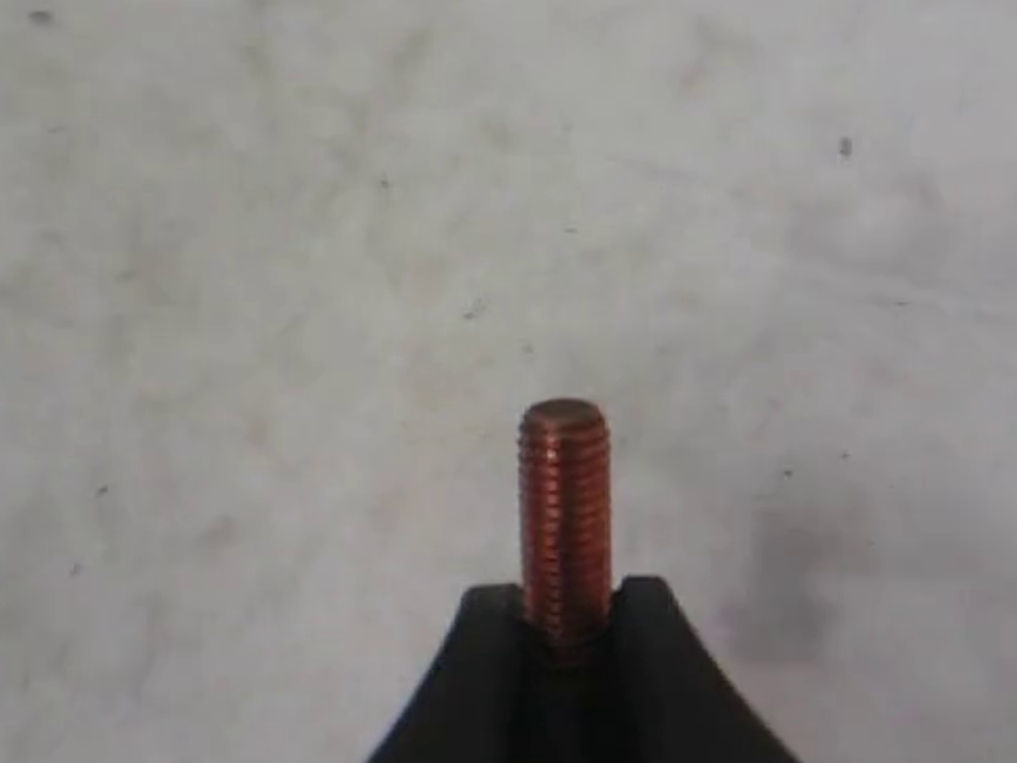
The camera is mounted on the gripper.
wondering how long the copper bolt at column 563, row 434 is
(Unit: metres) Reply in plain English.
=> I'd put the copper bolt at column 563, row 434 at 0.026 meters.
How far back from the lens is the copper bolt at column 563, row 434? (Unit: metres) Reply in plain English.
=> About 0.096 meters from the camera.
